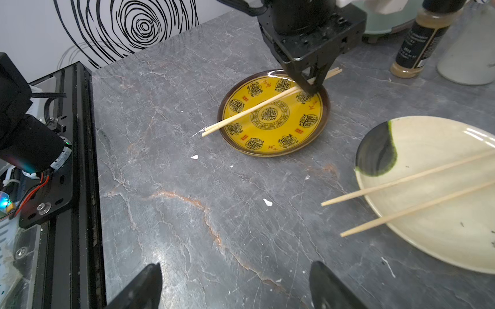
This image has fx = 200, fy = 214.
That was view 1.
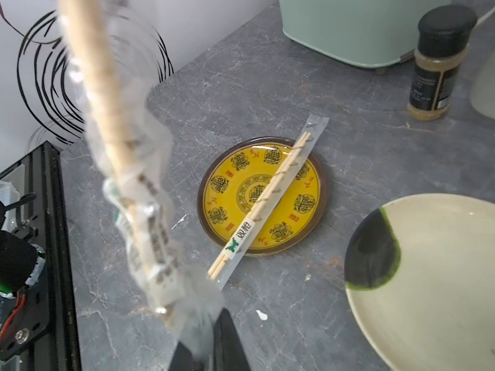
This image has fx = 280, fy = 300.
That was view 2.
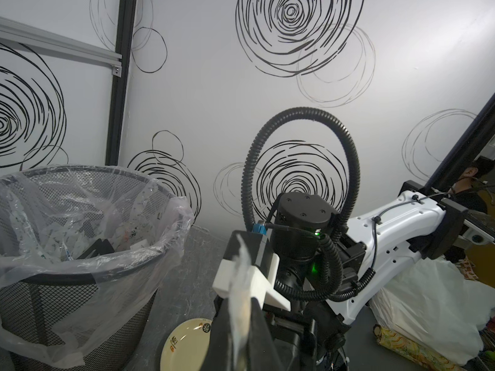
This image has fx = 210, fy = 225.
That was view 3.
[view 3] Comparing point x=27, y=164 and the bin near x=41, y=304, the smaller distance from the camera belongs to the bin near x=41, y=304.
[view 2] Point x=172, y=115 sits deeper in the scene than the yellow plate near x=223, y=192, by one hundred twenty-nine millimetres.
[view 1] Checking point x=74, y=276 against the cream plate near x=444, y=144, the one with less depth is point x=74, y=276.
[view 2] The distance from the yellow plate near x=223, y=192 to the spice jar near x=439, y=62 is two hundred fifty-one millimetres.
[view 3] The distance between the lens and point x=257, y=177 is seven hundred fifteen millimetres.
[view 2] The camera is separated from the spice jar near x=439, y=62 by two hundred eighty-two millimetres.
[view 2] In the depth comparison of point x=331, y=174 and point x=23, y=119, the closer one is point x=331, y=174.
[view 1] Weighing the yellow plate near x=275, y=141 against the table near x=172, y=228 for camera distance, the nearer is the table.
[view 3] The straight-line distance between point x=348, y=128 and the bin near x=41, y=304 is seven hundred eighteen millimetres.
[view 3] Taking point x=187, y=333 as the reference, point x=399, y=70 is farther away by one hundred forty-four millimetres.
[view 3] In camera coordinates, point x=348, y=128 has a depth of six hundred thirty-one millimetres.
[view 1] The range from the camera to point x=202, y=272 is one hundred eighty-seven millimetres.
